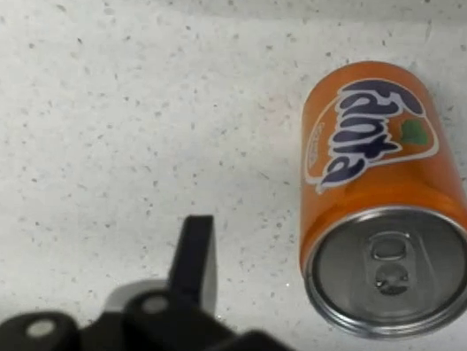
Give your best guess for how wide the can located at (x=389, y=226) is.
It's about 5.1cm across.
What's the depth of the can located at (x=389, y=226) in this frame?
18.9cm or so.
